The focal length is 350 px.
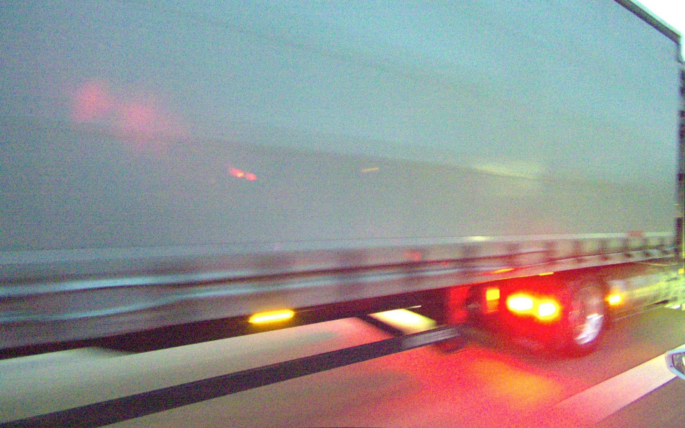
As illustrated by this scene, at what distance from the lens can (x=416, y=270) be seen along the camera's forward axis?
253 centimetres

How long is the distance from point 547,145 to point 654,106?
115 inches

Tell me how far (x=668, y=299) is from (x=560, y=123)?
3619 millimetres

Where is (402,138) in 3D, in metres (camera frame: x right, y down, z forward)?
(0.40, -0.52, 2.44)

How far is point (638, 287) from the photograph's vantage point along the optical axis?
4.57 metres

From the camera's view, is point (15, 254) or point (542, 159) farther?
point (542, 159)

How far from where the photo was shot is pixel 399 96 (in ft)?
7.96

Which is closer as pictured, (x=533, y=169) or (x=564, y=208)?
(x=533, y=169)

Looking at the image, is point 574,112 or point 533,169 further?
point 574,112

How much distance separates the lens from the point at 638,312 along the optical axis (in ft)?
15.3

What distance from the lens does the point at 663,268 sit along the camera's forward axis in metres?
5.07

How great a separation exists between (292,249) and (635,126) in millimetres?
5351

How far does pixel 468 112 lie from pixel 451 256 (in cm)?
110

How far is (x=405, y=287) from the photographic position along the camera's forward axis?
2.46 metres

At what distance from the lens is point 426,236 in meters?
2.46

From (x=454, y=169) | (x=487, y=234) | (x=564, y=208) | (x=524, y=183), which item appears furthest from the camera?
(x=564, y=208)

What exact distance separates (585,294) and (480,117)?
8.70ft

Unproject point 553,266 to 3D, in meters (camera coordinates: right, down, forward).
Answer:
(2.02, 0.46, 3.40)

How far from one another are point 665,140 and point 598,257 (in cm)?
259

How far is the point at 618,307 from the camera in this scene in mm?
4476

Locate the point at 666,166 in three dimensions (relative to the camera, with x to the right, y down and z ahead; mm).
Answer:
(4532, -687, 4957)

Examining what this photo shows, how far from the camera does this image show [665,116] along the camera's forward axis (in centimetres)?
502

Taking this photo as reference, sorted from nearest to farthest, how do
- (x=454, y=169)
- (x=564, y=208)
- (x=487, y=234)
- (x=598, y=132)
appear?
(x=454, y=169) → (x=487, y=234) → (x=564, y=208) → (x=598, y=132)
